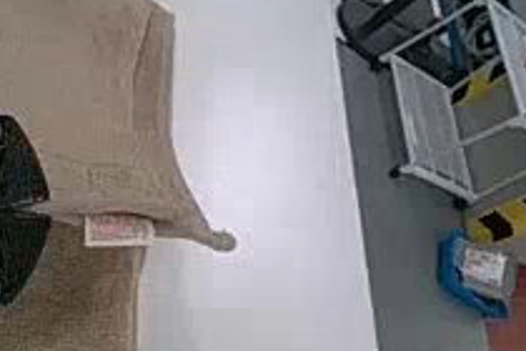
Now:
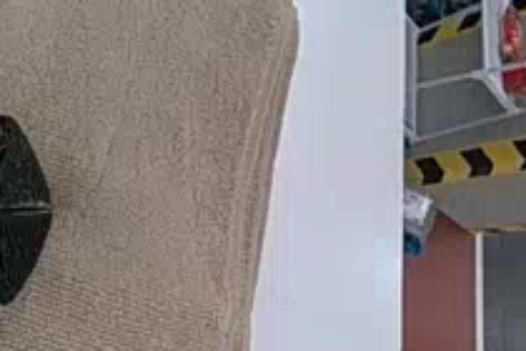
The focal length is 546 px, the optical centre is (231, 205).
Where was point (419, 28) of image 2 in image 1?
[449, 88]
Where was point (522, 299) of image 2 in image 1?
out of view
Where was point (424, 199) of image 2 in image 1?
[497, 257]
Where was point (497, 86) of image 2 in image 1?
out of view
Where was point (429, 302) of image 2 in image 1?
out of view
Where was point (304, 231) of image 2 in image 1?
out of view
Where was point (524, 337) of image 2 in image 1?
out of view
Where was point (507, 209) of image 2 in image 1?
out of view
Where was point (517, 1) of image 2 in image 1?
out of view
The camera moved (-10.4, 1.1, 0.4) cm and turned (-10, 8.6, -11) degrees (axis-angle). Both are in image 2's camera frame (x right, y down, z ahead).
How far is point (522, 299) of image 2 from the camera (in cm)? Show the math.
In image 1: out of view, so can't triangulate
Estimated depth ≈ 332.3 cm
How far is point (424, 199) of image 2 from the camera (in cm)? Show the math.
In image 1: (497, 257)
Lens distortion: small
Corrected for the turn = (497, 257) rotated by (10, -8.6, 11) degrees = (396, 201)
Shift in x = 396 - 424 = -28 px
Pixels from centre = 396 - 231 = 165 px
Depth = (focal length × move right - pixels from centre × move ahead) / shift = (546 × (-10.4) - 165 × 0.4) / (-28) = (-5678.4 - 66) / (-28) = -5744.4 / (-28) = 205.2 cm
